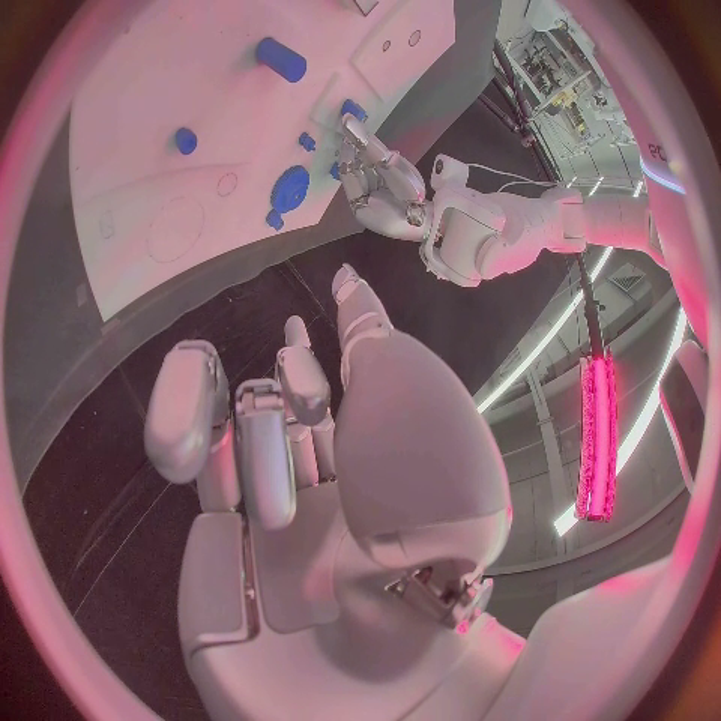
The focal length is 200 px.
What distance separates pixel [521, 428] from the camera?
~208 cm
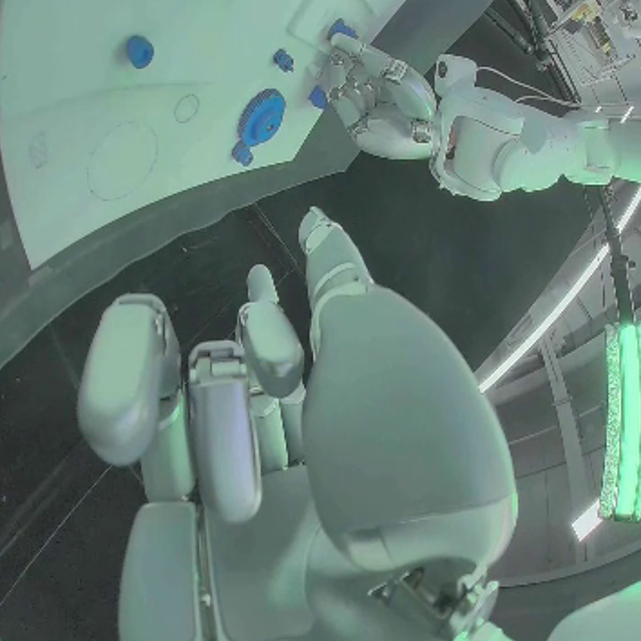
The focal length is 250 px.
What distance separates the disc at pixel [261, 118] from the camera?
~23 cm
